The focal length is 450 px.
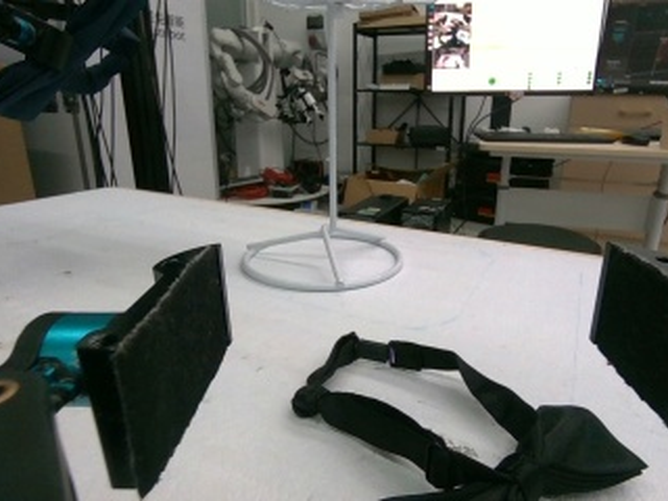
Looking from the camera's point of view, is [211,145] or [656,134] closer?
[656,134]

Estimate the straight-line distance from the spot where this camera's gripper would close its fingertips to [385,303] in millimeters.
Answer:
201

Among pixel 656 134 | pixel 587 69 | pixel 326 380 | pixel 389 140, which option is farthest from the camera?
pixel 389 140

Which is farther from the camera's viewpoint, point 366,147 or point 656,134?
point 366,147

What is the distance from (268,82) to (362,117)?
32.35 inches

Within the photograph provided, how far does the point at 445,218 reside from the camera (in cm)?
190.2

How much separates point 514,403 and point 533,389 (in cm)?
4.1

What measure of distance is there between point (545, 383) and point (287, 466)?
0.13 meters

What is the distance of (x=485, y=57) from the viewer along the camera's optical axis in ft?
5.25

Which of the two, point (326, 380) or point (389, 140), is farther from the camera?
point (389, 140)

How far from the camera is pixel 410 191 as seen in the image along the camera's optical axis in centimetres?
253.3

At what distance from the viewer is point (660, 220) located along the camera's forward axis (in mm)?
1601

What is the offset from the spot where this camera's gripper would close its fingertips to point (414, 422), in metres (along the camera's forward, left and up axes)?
(0.060, -0.015, -0.058)

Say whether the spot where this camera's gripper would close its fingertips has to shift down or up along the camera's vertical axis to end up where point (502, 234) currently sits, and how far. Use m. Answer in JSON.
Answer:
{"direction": "up", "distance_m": 0.051}

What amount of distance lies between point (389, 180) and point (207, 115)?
1.11 metres

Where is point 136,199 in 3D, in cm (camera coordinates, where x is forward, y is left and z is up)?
(63.0, 26.6, 6.9)

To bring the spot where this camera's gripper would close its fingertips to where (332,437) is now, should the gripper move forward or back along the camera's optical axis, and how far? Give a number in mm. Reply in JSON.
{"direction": "forward", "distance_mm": 79}

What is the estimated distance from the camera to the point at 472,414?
20.1cm

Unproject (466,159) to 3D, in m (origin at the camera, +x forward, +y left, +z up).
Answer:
(2.781, -0.829, 0.567)

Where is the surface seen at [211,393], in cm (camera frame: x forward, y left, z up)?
(22.1, 5.8, -6.9)

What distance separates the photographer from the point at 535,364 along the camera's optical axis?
23.7 centimetres

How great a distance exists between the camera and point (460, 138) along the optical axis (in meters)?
3.11

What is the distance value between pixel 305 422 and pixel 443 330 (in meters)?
0.11

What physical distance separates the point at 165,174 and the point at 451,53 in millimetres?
1099

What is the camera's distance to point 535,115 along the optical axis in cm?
282.1

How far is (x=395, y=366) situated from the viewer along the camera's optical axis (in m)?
0.23

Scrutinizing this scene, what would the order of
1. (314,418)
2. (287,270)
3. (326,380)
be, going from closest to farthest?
(314,418) → (326,380) → (287,270)
